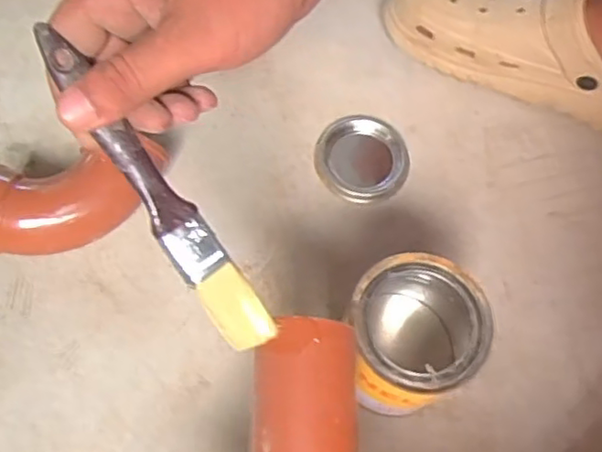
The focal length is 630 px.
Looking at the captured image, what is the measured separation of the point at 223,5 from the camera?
0.253 m

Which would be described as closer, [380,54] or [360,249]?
[360,249]

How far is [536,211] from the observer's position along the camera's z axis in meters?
0.511

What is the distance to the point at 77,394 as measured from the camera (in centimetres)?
43.4

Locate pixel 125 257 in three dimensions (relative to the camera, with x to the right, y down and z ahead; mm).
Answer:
(-133, 24, 476)

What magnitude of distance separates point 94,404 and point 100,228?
0.123 m

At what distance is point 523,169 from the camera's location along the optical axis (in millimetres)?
527

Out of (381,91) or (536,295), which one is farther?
(381,91)

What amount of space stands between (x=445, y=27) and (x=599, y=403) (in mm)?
315

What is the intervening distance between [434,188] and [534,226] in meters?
0.085

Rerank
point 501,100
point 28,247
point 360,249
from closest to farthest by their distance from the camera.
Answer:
1. point 28,247
2. point 360,249
3. point 501,100

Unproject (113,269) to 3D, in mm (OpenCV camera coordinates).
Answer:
(-141, 33, 473)

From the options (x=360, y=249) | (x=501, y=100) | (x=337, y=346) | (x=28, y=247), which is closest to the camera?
(x=337, y=346)

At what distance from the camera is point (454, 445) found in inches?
17.28

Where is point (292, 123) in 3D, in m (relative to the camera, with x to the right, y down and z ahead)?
(-0.007, -0.089, 0.542)

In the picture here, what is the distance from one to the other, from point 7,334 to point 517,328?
370mm

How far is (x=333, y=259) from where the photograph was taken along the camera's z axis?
488 mm

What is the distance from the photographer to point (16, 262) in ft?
1.520

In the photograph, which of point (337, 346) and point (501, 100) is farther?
point (501, 100)

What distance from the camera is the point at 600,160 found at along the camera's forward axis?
0.530 metres

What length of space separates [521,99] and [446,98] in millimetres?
64

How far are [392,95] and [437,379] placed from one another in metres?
0.284

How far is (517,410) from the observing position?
1.478 feet
